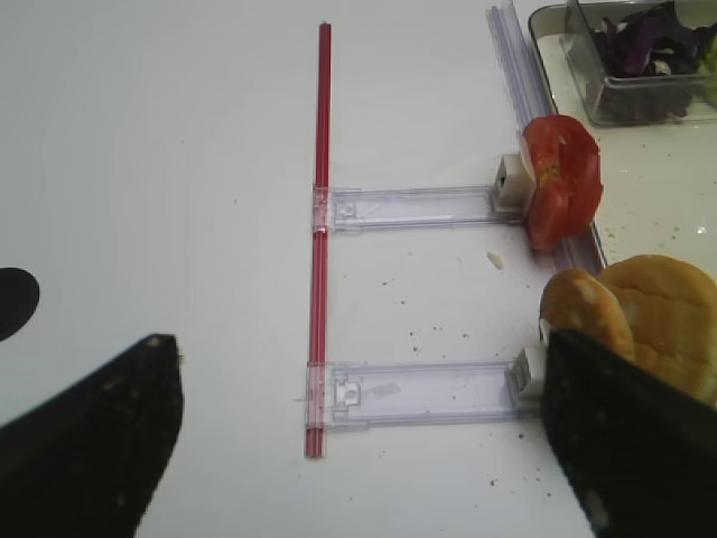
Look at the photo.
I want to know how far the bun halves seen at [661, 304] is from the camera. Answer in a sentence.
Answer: From where the picture was taken, the bun halves seen at [661, 304] are about 26.9 cm away.
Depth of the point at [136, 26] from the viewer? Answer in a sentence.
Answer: The point at [136, 26] has a depth from the camera of 54.5 cm.
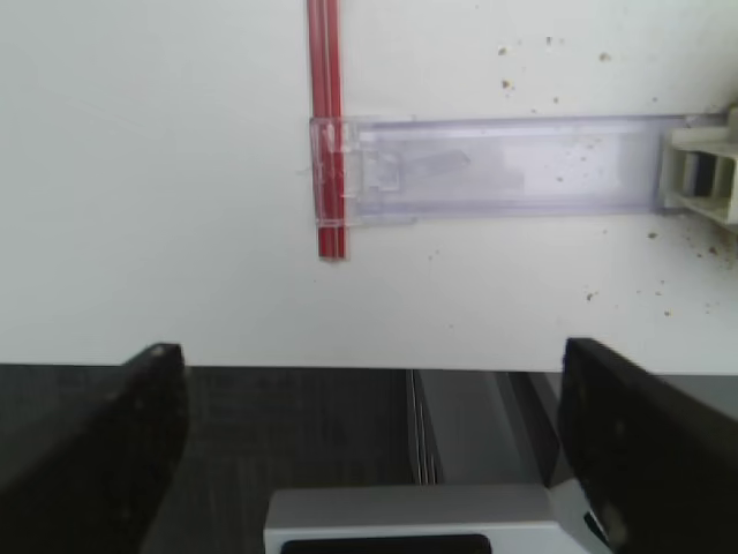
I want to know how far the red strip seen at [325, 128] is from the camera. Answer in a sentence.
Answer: From where the picture was taken, the red strip seen at [325, 128] is about 20.2 cm away.
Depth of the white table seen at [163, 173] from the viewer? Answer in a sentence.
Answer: The white table seen at [163, 173] has a depth from the camera of 21.2 cm.
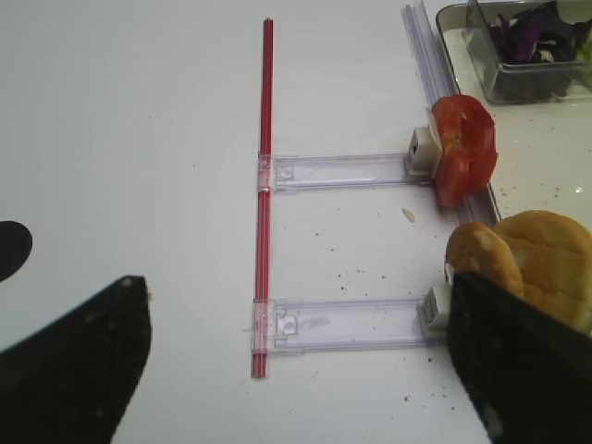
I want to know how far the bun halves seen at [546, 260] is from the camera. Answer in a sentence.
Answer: From where the picture was taken, the bun halves seen at [546, 260] are about 26.6 cm away.
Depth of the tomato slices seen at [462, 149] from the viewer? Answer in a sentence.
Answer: The tomato slices seen at [462, 149] have a depth from the camera of 34.7 cm.
